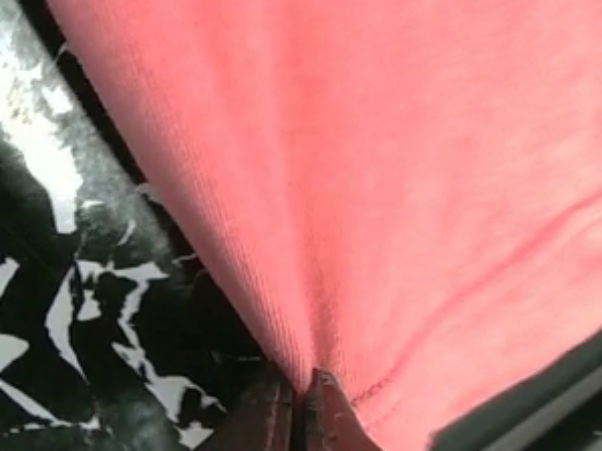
deeper of the spot at pixel (359, 290) and the spot at pixel (516, 361): spot at pixel (516, 361)
the spot at pixel (117, 27) vs the spot at pixel (292, 325) farther: spot at pixel (292, 325)
the spot at pixel (258, 133) camera distance (inches): 5
the spot at pixel (160, 373) distance to camera (inches): 6
range to the spot at pixel (35, 53) (inches): 5
the spot at pixel (516, 361) to the spot at pixel (359, 290) dist (inches): 2
